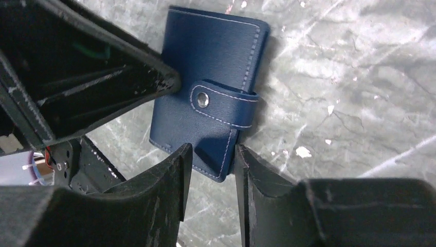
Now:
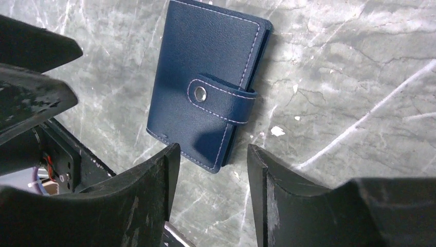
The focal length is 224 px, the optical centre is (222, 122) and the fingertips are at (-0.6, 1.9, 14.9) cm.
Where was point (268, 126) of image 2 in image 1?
[293, 146]
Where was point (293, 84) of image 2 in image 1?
[329, 105]
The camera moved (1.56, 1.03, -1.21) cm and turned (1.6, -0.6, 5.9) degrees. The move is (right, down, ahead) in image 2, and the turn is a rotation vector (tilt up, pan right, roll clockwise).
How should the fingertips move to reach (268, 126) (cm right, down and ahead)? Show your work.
Same point in image 1: (293, 146)
Lens distortion: small
Corrected for the turn = (293, 146) rotated by (-1.6, 0.6, -5.9) degrees = (298, 145)
Disparity in x = 298 - 268 = 30 px
Pixels from centre = 298 - 222 = 76 px
Depth = (focal length * move right - pixels from centre * move ahead) / disparity = (224 * 1.56 - 76 * (-1.21)) / 30 = (349.44 - (-91.96)) / 30 = 441.4 / 30 = 14.7 cm
Right of the camera = (x - centre x) * depth / focal length = (268 - 222) * 14.7 / 224 = 3.0 cm
Down from the camera = (y - centre y) * depth / focal length = (126 - 122) * 14.7 / 224 = 0.3 cm
Offset = (right, down, depth) - fingertips = (3.0, 0.3, 14.7) - (-0.6, 1.9, 14.9) = (3.6, -1.6, -0.2) cm
Between the fingers? maybe
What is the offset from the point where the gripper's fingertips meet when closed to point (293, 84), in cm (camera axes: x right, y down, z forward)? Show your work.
Same point in image 1: (329, 105)
Lens distortion: small
Corrected for the turn = (329, 105) rotated by (-1.6, 0.6, -5.9) degrees = (330, 100)
Disparity in x = 330 - 293 = 37 px
Pixels from centre = 330 - 222 = 108 px
Depth = (focal length * move right - pixels from centre * move ahead) / disparity = (224 * 1.56 - 108 * (-1.21)) / 37 = (349.44 - (-130.68)) / 37 = 480.12 / 37 = 13.0 cm
Right of the camera = (x - centre x) * depth / focal length = (293 - 222) * 13.0 / 224 = 4.1 cm
Down from the camera = (y - centre y) * depth / focal length = (84 - 122) * 13.0 / 224 = -2.2 cm
Offset = (right, down, depth) - fingertips = (4.1, -2.2, 13.0) - (-0.6, 1.9, 14.9) = (4.7, -4.1, -1.9) cm
Between the fingers? no
